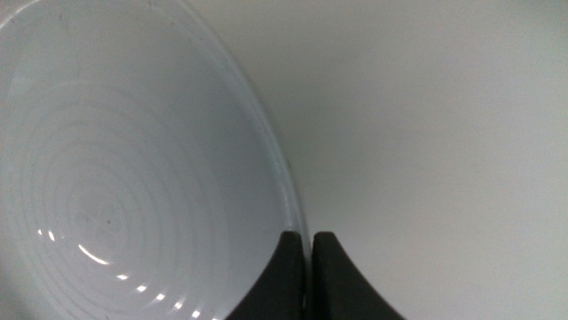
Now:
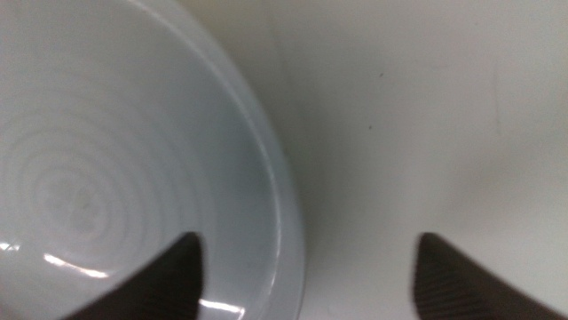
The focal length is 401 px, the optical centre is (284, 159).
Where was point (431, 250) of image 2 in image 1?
on the gripper
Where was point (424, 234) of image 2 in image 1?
on the gripper
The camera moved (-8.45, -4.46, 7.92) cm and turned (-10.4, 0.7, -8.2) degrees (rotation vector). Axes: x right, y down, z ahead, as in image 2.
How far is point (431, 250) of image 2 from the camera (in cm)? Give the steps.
In image 1: it moves with the camera, so can't triangulate
Depth ~ 10.4 cm
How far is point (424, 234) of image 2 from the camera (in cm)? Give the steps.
In image 1: it moves with the camera, so can't triangulate
Depth ~ 11.5 cm
